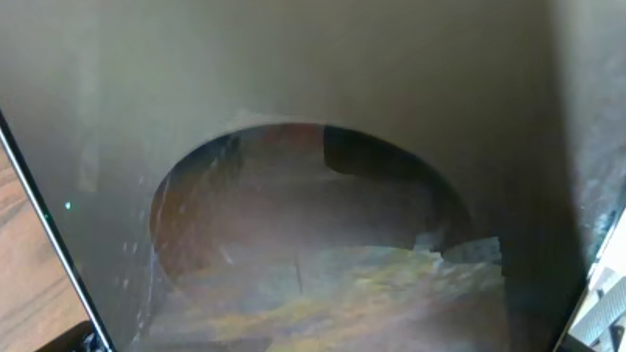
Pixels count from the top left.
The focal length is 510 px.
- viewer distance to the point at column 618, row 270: 35 inches
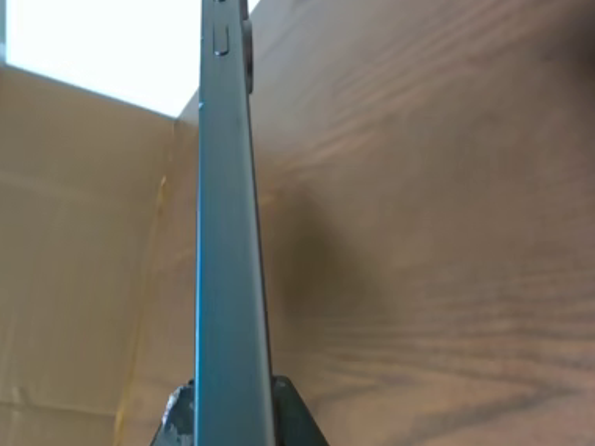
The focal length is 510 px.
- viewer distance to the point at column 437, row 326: 12 inches
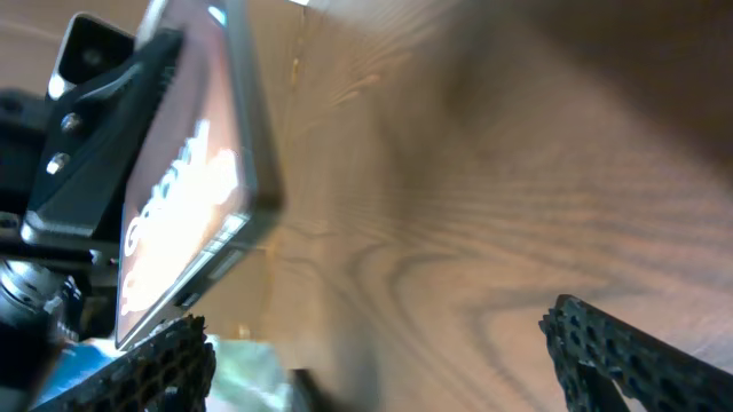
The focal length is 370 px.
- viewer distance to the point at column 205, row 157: 3 inches
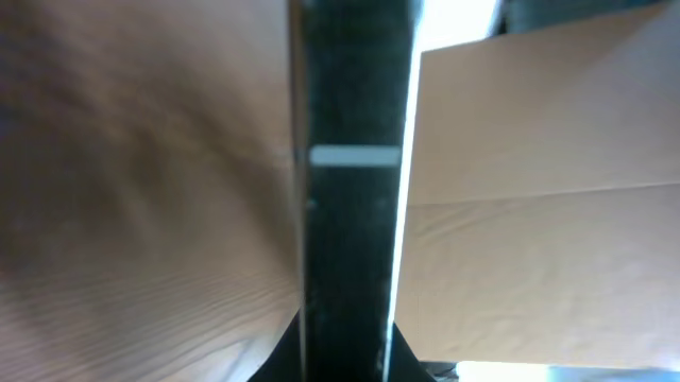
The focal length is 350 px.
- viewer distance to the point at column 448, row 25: 33 inches
